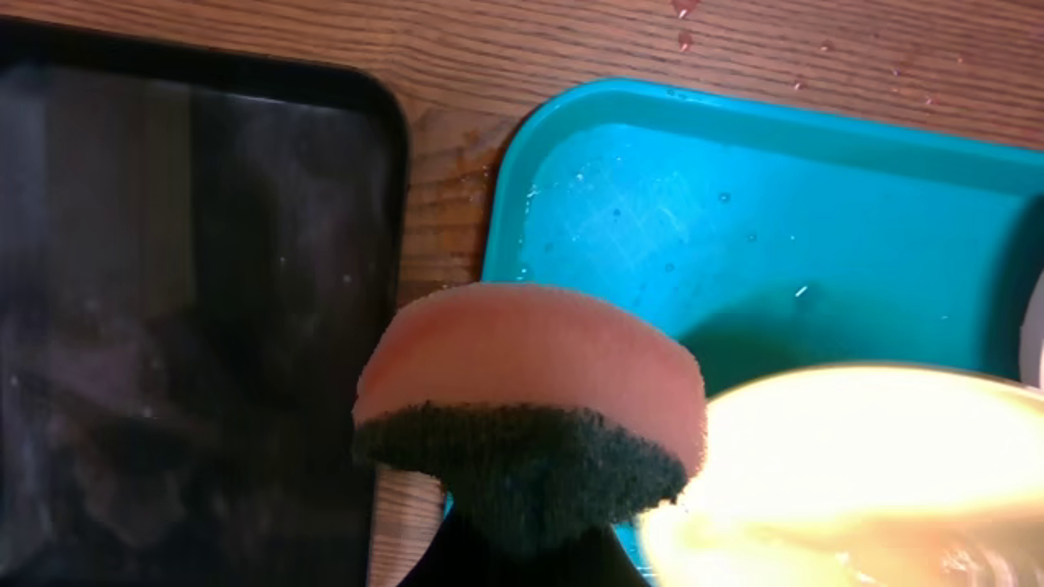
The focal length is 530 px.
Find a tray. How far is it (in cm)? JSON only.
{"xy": [204, 163], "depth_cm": 22.0}
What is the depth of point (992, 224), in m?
0.234
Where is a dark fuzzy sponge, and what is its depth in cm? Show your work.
Location: (548, 473)
Opposite edges: (518, 555), (521, 406)
Span in pixels = sqrt((521 - 518)**2 + (555 - 406)**2) = 149 px
True span ~ 1.7 cm
Depth = focal length * true span / span in pixels = 530 * 1.7 / 149 = 6.0 cm
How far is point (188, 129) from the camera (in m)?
0.217
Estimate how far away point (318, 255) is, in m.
0.227
